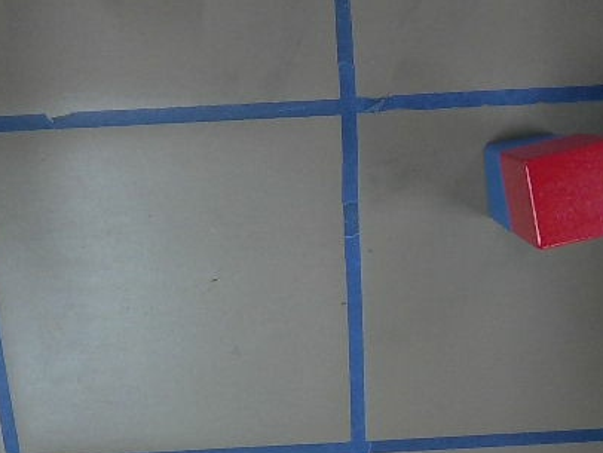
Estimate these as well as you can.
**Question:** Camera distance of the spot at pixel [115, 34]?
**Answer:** Approximately 43.4 cm.

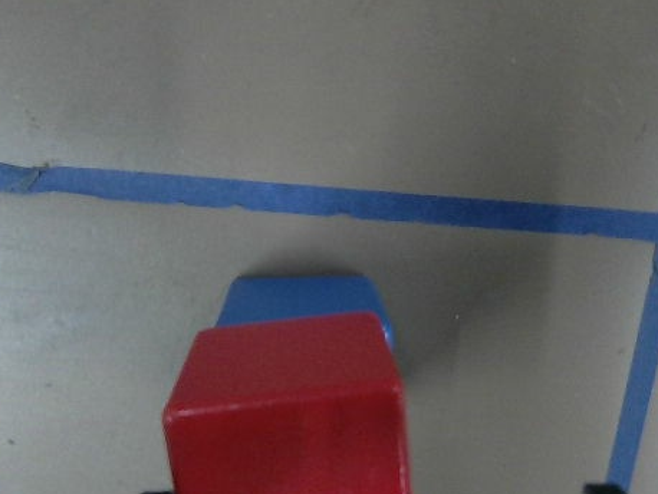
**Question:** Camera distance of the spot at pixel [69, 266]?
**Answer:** Approximately 22.5 cm.

